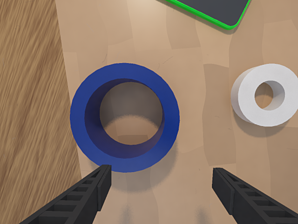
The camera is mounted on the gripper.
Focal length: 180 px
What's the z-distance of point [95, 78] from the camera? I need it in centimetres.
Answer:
16.7
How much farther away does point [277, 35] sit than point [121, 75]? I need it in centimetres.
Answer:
3.8
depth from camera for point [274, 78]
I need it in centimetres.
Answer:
19.1
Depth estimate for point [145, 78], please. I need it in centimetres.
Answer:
16.6
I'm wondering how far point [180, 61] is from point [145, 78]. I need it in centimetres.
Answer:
6.6
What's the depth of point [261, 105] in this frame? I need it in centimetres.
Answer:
21.2
